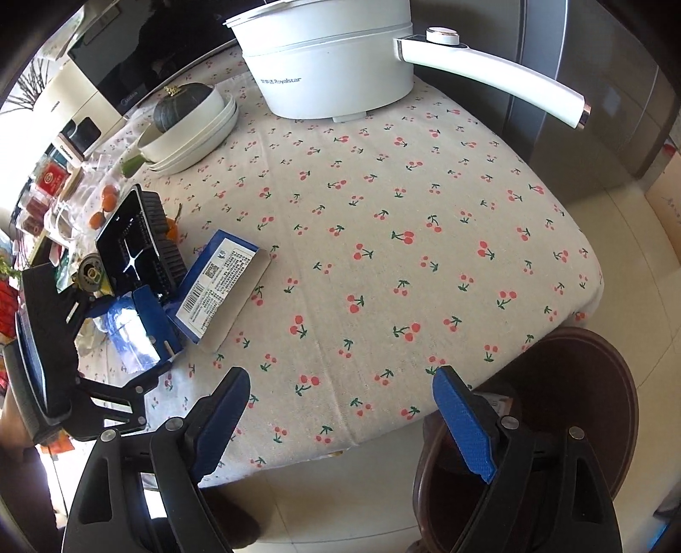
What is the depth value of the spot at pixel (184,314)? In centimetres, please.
18.4 centimetres
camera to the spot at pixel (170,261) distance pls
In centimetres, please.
19.2 centimetres
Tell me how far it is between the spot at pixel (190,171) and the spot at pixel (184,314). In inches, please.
9.7 inches
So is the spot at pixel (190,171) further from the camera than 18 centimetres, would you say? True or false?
true
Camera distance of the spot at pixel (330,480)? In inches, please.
16.4 inches
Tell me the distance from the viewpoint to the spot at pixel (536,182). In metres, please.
0.189 metres
